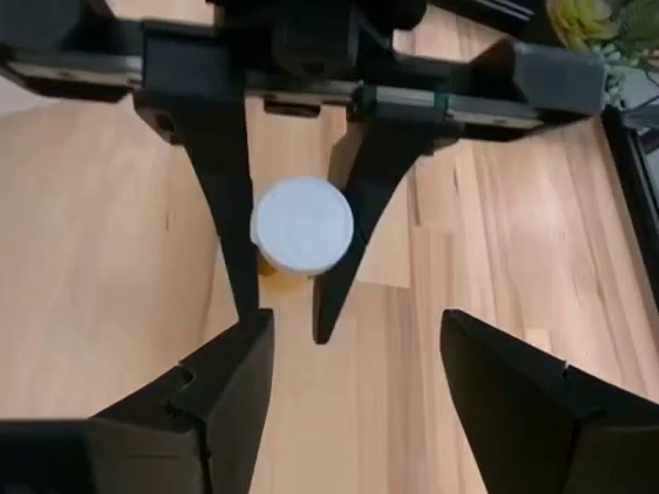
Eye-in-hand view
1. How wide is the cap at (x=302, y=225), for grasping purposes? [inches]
I'd say 1.1 in.
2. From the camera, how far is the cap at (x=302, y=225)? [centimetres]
Around 11.4 cm.
